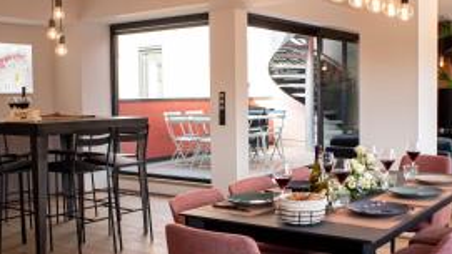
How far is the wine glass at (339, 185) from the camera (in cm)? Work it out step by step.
Edges: (339, 159), (339, 206)
Actual size ≈ 24.0 cm
Size in the image = 206 − 159 = 47 px
Focal length ≈ 570 px
Depth = focal length × actual size / size in the image = 570 × 24.0 / 47 = 291.1 cm
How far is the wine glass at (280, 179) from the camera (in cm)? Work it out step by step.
Edges: (282, 161), (282, 193)
Actual size ≈ 15.1 cm
Size in the image = 193 − 161 = 32 px
Depth = focal length × actual size / size in the image = 570 × 15.1 / 32 = 269.0 cm
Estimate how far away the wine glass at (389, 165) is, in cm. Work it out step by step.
Edges: (394, 149), (386, 178)
Actual size ≈ 17.2 cm
Size in the image = √((394 − 386)² + (178 − 149)²) = 30 px
Depth = focal length × actual size / size in the image = 570 × 17.2 / 30 = 326.8 cm
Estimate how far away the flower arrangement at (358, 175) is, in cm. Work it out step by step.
Edges: (329, 184), (387, 184)
Actual size ≈ 29.9 cm
Size in the image = 387 − 329 = 58 px
Depth = focal length × actual size / size in the image = 570 × 29.9 / 58 = 293.8 cm
